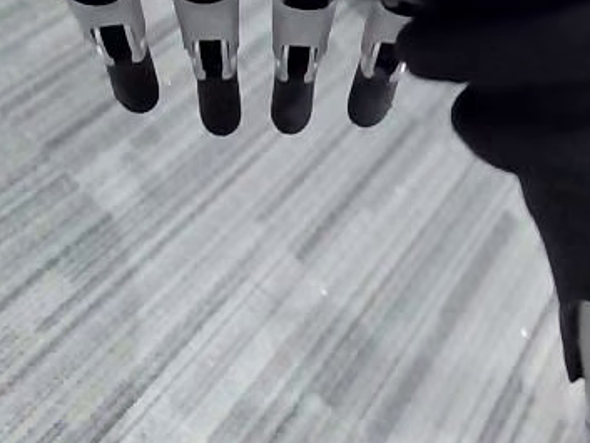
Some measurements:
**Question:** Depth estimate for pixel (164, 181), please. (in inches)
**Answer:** The depth is 25.6 inches.

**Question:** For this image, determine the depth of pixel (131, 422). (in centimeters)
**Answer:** Maybe 54.4 centimeters.

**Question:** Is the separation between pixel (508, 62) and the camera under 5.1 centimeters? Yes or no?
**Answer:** no

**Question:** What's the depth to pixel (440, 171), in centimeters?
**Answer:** Maybe 79.0 centimeters.

